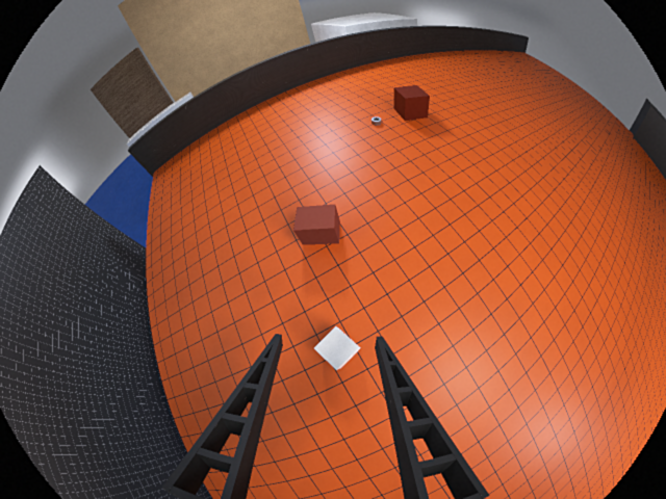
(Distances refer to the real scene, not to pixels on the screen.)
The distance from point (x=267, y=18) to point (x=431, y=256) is 1386mm.
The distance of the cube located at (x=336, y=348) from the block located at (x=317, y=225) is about 124mm.
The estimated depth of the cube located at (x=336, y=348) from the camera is 187mm.
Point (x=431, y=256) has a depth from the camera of 237mm.
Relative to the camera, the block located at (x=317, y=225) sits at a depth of 238mm.
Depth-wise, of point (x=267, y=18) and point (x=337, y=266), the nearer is point (x=337, y=266).
